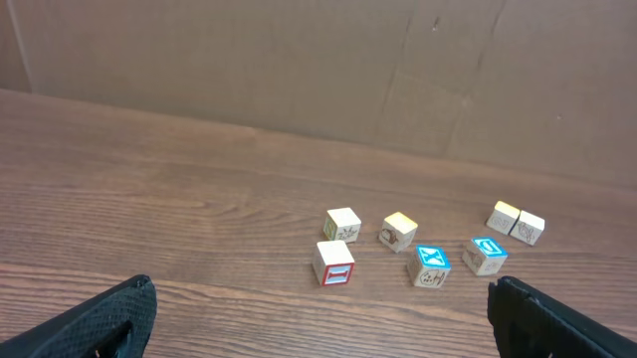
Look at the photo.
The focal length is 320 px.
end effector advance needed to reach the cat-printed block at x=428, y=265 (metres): 0.181
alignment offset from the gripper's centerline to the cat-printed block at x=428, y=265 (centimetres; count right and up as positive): (10.9, -14.6)
